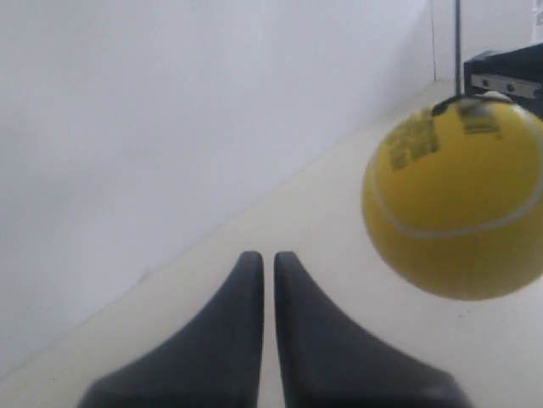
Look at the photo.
Operator: Which object lies further away from the lens, point <29, 31> or point <40, 314>?
Robot: Point <40, 314>.
Operator: Estimate depth: point <71, 365>. Round it.
Robot: Around 0.43 m.
Operator: From the camera's viewpoint, is point <192, 218> closer in than point <106, 236>? Return a boolean.
Robot: False
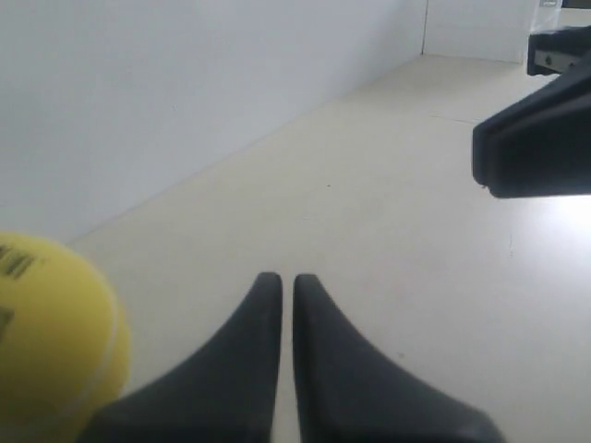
Operator: Which object lies further away from the lens, point <159, 421> or point <434, 300>?
Robot: Point <434, 300>.
Operator: Estimate depth: point <446, 132>. Round it.
Robot: Around 0.66 m.
Operator: From the camera's viewpoint, is point <261, 230> closer in than point <321, 269>? Return a boolean.
Robot: False
